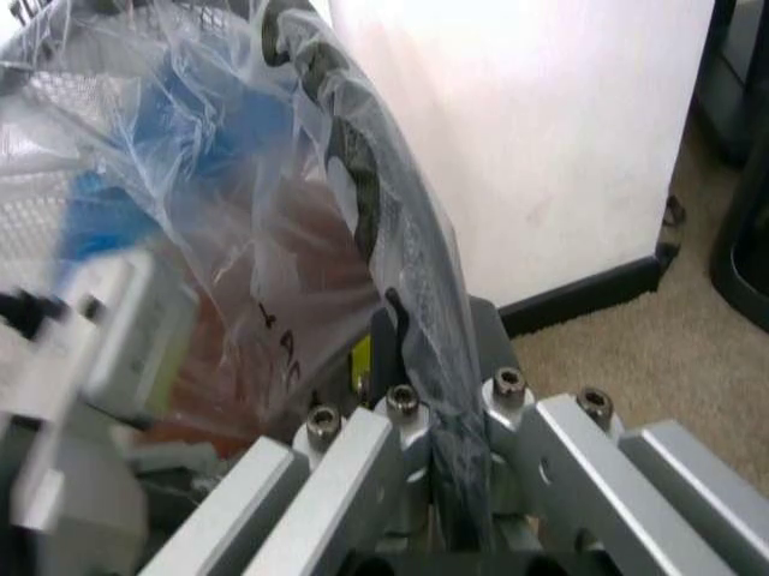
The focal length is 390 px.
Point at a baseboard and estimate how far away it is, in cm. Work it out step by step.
Position in the image: (615, 287)
Edge pixels: (580, 281), (591, 311)
Apparent span = sqrt((591 - 580)^2 + (311 - 281)^2) = 32 px
Real span ≈ 4.4 cm
Depth = focal length * real span / apparent span = 390 * 4.4 / 32 = 53.6 cm
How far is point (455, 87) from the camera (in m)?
0.379
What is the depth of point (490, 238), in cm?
47.1
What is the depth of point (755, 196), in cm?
45.9
